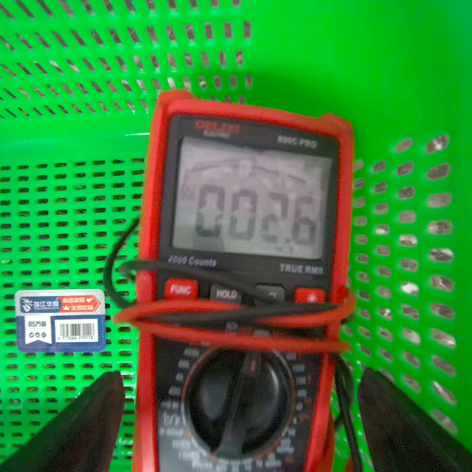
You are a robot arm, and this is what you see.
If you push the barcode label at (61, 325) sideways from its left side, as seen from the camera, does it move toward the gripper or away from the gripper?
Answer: toward the gripper
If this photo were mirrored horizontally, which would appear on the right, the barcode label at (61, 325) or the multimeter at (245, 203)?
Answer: the barcode label
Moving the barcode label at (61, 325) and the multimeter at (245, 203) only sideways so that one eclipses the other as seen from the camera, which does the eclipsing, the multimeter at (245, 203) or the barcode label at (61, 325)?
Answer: the multimeter
